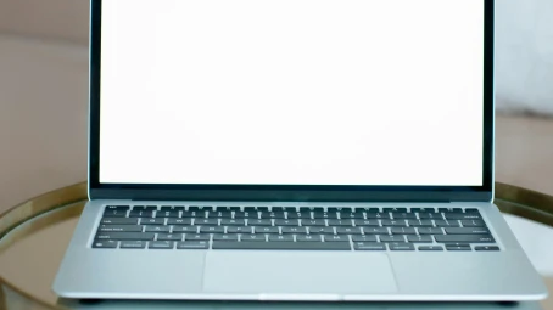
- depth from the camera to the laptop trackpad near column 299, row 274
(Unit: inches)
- 44 inches.
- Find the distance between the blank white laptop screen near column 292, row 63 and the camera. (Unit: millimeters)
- 1290 millimeters.
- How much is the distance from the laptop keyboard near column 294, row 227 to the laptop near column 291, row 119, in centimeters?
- 11 centimeters.
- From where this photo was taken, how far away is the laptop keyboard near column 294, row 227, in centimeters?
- 121 centimeters.
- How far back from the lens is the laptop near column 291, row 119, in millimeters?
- 1282 millimeters.
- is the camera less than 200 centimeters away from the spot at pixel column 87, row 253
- Yes.
